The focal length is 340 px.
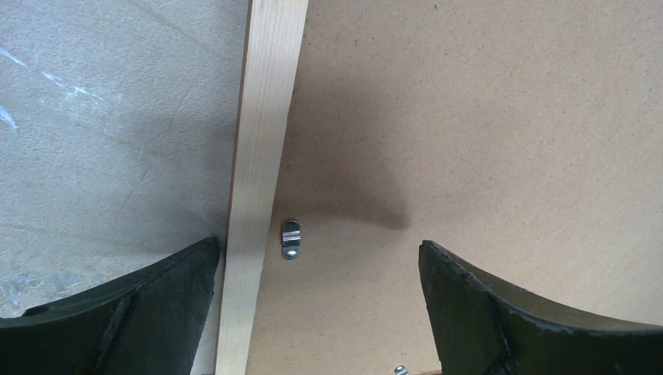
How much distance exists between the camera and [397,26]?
0.392 feet

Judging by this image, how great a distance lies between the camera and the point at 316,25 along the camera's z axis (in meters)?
0.113

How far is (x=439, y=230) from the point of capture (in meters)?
0.181

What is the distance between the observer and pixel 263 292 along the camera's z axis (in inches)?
6.77

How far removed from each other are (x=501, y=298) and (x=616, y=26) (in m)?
0.138

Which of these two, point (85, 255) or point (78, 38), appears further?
point (85, 255)

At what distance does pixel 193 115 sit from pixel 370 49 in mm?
68

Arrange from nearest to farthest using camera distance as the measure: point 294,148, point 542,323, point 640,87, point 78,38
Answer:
point 542,323 → point 78,38 → point 294,148 → point 640,87

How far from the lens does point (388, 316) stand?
0.212 meters

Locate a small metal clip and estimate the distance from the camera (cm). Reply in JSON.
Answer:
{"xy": [290, 240], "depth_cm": 15.2}

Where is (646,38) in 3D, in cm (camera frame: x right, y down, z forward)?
(13.8, -6.8, 14.9)

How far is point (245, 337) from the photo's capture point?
178mm

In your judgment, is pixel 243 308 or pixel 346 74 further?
pixel 243 308

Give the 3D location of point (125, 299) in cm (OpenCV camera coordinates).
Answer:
(-5.1, 2.7, 8.1)

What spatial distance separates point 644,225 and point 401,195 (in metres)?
0.200

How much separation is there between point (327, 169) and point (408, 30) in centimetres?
6.2

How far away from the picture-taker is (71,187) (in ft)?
0.394

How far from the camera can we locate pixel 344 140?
5.43 inches
